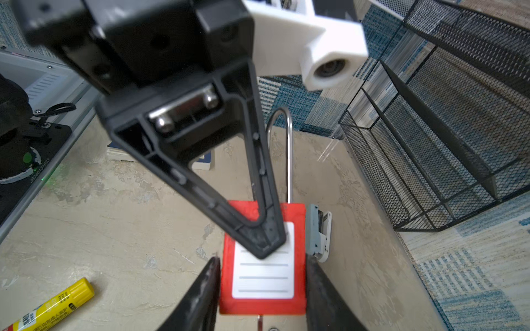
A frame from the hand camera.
A gripper starting at the camera moves straight at a fixed speed. Which of the yellow glue stick @ (52, 306) or the red padlock @ (262, 306) takes more time to reach?
the yellow glue stick
Suppose a depth sensor read the red padlock @ (262, 306) as exactly as far away as the yellow glue stick @ (52, 306), and the reading for the yellow glue stick @ (52, 306) was accurate. Was the reading for the red padlock @ (262, 306) too low or too high?
too high
To push the red padlock @ (262, 306) closer to the yellow glue stick @ (52, 306), which way in the camera image should the gripper shove it, left or right?
left
Someone faces the lens and wants the yellow glue stick @ (52, 306). Starting from the red padlock @ (262, 306), which way should they reach, their left or right?
right
